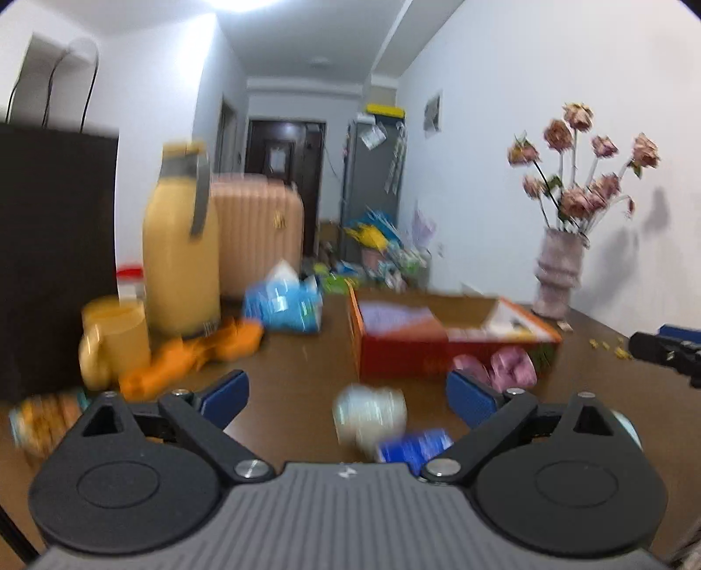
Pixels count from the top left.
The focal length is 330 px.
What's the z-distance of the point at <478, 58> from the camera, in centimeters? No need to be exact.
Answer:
approximately 144 centimeters
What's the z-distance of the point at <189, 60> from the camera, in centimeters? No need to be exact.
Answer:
approximately 209 centimeters
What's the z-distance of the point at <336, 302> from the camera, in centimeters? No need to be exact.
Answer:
approximately 73 centimeters
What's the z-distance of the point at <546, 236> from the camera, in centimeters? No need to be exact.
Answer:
approximately 74 centimeters
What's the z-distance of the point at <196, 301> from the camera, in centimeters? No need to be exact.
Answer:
approximately 49 centimeters
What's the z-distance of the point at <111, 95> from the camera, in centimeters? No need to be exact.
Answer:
approximately 203 centimeters
